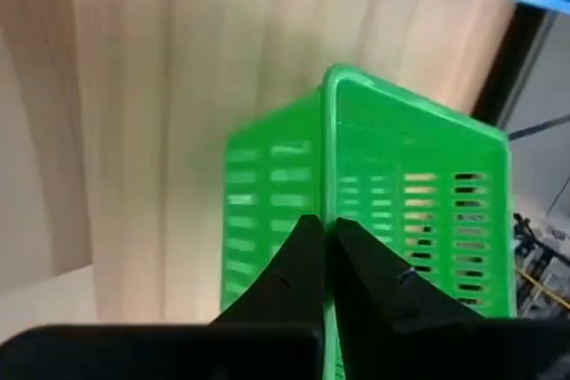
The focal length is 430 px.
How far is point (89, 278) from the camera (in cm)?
15.5
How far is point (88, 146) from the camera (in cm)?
13.1
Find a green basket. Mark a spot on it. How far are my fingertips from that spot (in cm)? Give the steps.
Where the fingertips would meet: pixel (329, 232), depth ≈ 10.9 cm
Green basket: pixel (370, 183), depth ≈ 18.9 cm
Forward = object depth - fingertip depth = 18.9 - 10.9 = 8.0 cm
Right of the fingertips ≈ 2.6 cm
Down from the fingertips ≈ -0.8 cm
Distance = √(forward² + right² + down²) = √(8.0² + 2.6² + (-0.8)²) = 8.4 cm
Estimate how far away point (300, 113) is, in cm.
12.2
